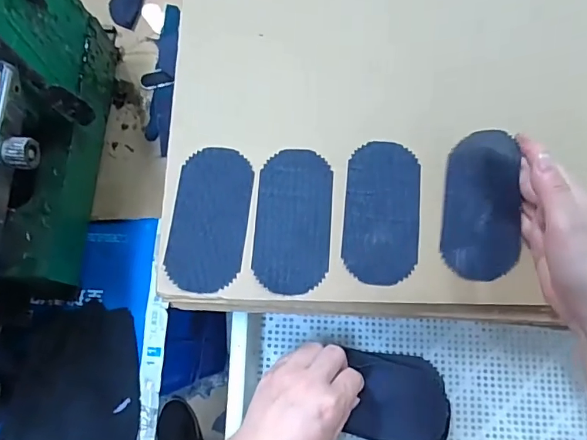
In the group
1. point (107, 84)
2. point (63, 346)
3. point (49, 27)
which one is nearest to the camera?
point (49, 27)

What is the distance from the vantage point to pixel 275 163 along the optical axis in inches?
16.80

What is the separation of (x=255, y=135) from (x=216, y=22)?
12.7 cm

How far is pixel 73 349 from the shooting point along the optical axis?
1.631 ft

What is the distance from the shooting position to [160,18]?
1.970ft

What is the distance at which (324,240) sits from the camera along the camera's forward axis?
409 millimetres

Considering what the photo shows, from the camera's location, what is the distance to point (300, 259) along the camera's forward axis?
0.405 metres

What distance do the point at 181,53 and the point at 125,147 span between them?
16.3 centimetres

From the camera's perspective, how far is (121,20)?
23.89 inches

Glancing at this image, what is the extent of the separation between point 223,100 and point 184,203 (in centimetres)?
10.9

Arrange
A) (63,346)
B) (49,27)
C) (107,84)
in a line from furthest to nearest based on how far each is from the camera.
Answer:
(107,84) > (63,346) > (49,27)

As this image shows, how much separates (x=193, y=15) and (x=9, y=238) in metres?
0.284

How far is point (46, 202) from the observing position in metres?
0.466

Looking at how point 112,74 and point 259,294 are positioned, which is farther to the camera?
point 112,74

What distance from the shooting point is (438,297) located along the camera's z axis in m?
0.396

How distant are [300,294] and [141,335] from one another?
0.216 meters

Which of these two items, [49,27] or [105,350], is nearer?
[49,27]

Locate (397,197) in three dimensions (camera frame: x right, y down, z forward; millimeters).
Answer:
(94, -21, 419)

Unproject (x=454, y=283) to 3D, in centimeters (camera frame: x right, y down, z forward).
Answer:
(13.9, 5.5, 39.8)

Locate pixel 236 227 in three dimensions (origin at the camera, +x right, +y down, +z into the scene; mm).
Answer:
(-51, 7, 411)

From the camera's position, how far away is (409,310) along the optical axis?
403 millimetres

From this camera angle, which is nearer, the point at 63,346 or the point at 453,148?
the point at 453,148

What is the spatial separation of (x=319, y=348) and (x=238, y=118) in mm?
224
